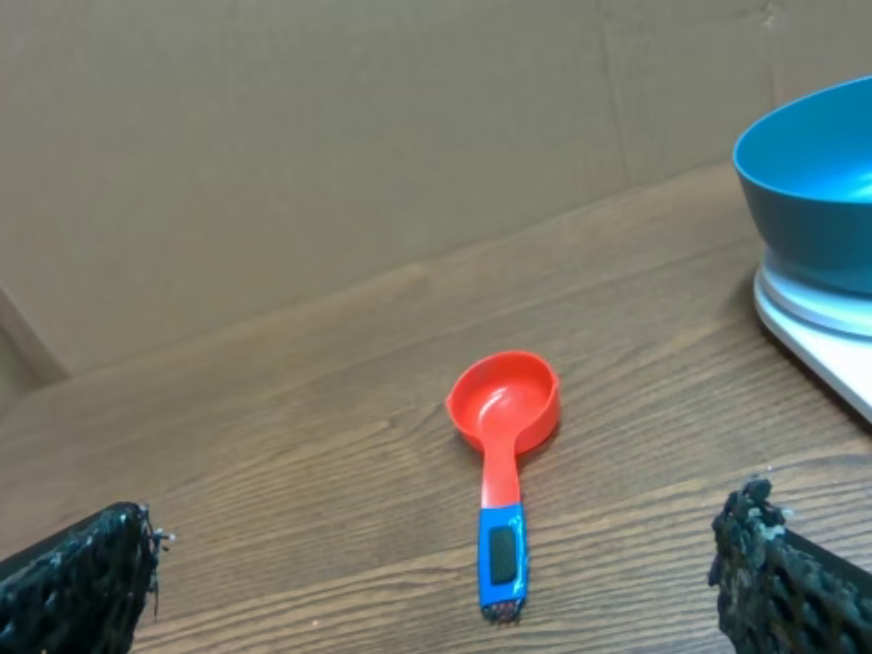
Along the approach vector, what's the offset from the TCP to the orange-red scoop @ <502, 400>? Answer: around 9.0 inches
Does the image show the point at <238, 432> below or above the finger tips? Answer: above
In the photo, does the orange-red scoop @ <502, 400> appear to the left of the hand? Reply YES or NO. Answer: NO
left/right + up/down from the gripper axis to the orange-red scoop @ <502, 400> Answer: right 1.4 inches, then down 4.8 inches
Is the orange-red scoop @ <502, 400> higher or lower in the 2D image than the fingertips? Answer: higher
